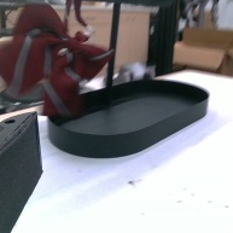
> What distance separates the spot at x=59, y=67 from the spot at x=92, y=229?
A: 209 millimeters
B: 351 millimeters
A
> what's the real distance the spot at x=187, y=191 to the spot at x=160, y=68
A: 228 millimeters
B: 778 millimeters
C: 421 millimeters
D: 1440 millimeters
D
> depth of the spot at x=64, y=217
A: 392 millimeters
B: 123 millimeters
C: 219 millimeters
C
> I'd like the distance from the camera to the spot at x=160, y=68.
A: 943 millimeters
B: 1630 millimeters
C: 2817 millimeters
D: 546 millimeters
B
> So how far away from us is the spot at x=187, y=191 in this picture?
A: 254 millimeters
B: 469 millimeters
A
